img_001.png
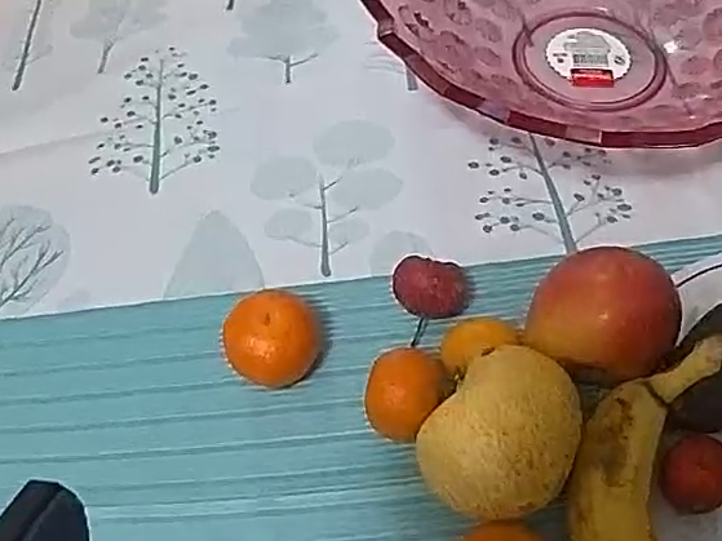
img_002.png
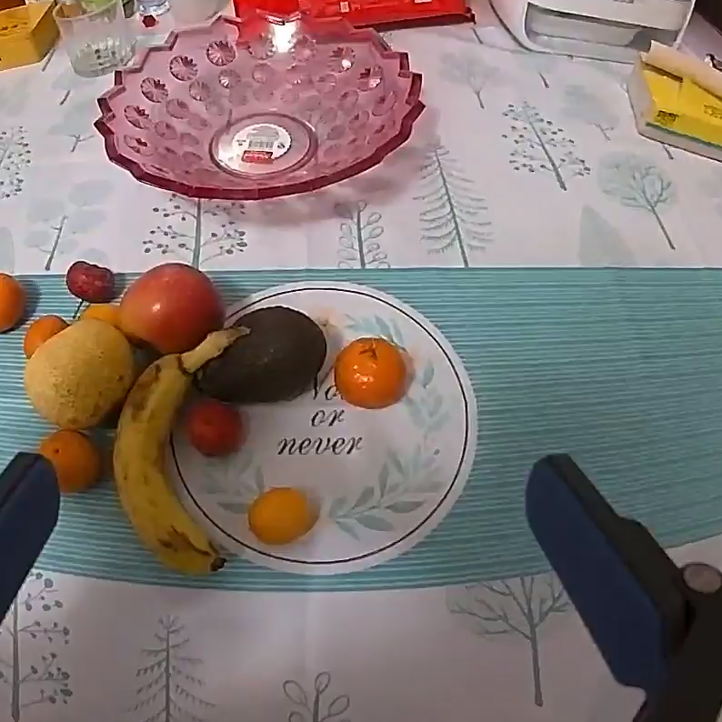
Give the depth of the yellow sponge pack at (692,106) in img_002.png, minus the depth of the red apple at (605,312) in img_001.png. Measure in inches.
5.3 in
